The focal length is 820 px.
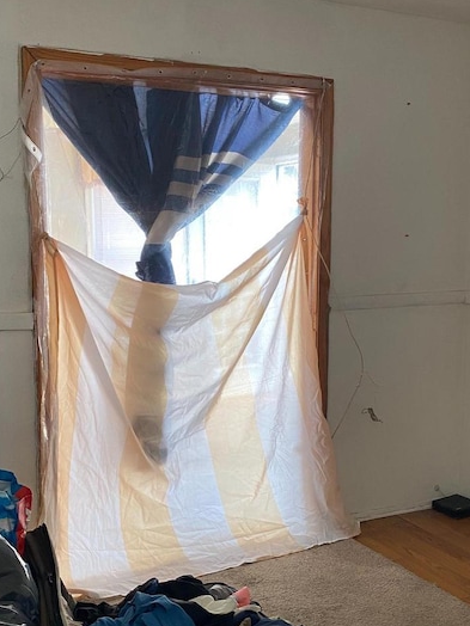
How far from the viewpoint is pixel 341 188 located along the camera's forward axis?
3.51m

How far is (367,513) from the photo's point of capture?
369 cm

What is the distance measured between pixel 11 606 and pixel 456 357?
2586mm

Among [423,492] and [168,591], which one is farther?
[423,492]

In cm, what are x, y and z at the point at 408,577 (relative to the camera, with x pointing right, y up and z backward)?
(67, -102, -309)

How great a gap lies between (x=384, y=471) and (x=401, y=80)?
5.71 feet

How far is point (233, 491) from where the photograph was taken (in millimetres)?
3321

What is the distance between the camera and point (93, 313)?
119 inches

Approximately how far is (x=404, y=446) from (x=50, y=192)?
1.94 m

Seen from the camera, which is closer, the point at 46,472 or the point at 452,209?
the point at 46,472

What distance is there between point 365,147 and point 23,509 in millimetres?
2074

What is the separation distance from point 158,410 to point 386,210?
4.45ft

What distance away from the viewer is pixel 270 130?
3349mm

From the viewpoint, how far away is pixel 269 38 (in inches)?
130

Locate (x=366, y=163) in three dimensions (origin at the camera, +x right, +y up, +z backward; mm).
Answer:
(567, 644, -3550)

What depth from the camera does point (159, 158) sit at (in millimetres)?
3140

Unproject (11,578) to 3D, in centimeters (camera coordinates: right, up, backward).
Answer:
(-52, -62, -189)

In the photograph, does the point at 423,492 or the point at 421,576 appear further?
the point at 423,492

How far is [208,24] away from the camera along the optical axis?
318 centimetres

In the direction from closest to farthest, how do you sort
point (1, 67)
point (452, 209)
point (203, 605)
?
point (203, 605)
point (1, 67)
point (452, 209)

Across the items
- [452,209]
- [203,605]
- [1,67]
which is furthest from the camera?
[452,209]

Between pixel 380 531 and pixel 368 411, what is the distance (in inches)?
20.9

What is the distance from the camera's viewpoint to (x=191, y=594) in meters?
2.35
